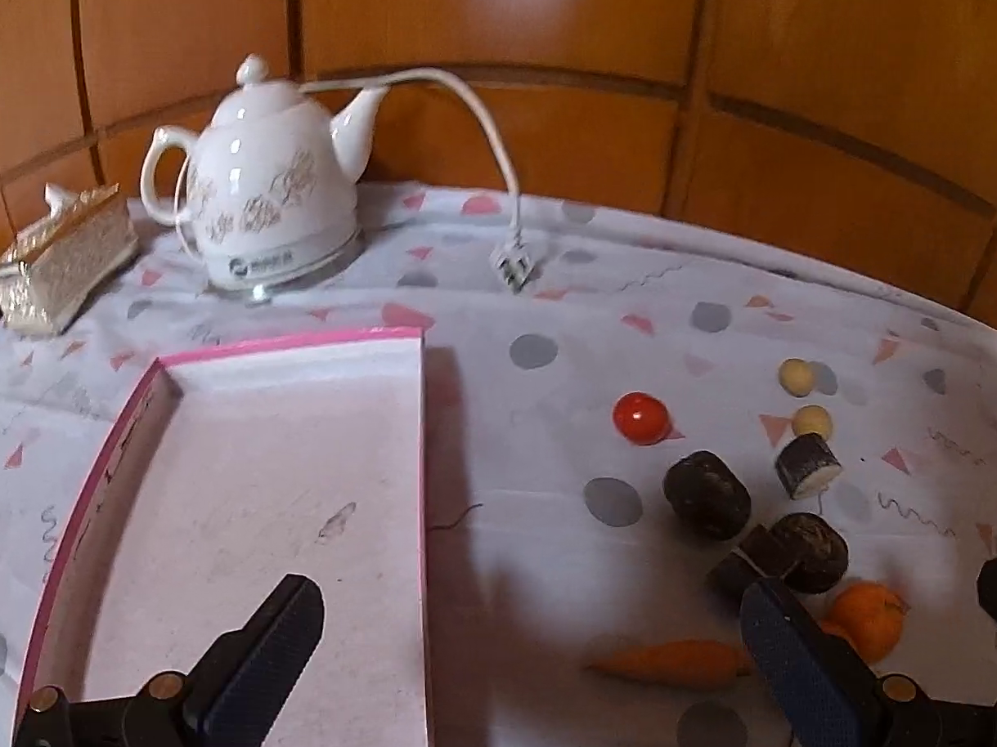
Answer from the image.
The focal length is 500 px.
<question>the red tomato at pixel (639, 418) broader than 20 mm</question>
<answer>Yes</answer>
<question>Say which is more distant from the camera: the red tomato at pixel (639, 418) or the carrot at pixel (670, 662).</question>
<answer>The red tomato</answer>
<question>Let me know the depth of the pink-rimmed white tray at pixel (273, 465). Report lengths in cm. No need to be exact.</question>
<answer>Approximately 24 cm</answer>
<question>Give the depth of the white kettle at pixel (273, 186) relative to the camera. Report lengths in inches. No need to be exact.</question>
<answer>Approximately 12 in</answer>
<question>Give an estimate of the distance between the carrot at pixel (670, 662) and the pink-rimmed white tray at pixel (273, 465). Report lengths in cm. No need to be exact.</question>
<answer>Approximately 21 cm</answer>
